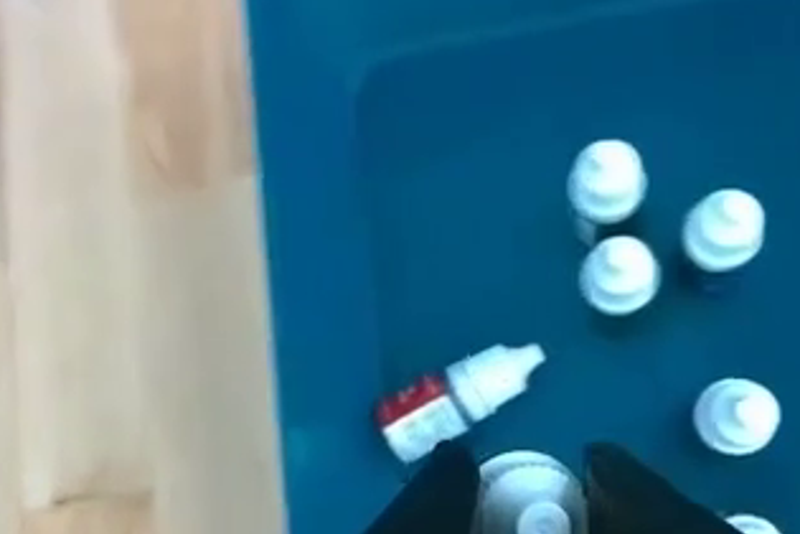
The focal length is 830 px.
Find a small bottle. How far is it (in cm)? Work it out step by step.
Location: (427, 413)
Edge pixels: (384, 438), (541, 350)
Apparent span = sqrt((541 - 384)^2 + (438 - 350)^2) = 180 px
Physical span: about 5.0 cm
Distance = focal length * physical span / apparent span = 830 * 5.0 / 180 = 23.1 cm
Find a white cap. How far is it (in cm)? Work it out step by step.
Location: (618, 278)
Edge pixels: (580, 275), (659, 275)
Apparent span = 659 - 580 = 79 px
Physical span: about 1.9 cm
Distance = focal length * physical span / apparent span = 830 * 1.9 / 79 = 20.0 cm
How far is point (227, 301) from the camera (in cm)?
25.6
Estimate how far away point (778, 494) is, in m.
0.222
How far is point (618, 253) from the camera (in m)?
0.198
